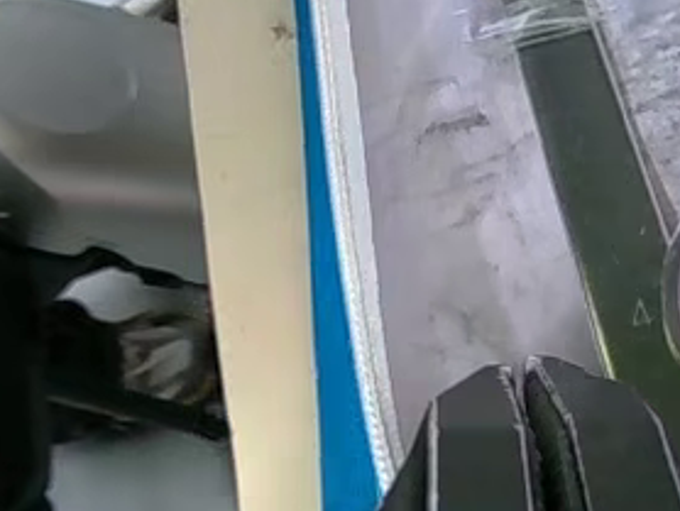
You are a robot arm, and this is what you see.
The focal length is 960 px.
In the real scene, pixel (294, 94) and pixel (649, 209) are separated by 2.1 in, point to point.
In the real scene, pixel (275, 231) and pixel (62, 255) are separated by 8.9 in, point to point.
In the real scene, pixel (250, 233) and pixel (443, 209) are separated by 1.2 in, point to point.
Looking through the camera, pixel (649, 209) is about 4.3 in away.
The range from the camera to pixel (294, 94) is 5.4 in.
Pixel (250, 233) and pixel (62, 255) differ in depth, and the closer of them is pixel (250, 233).
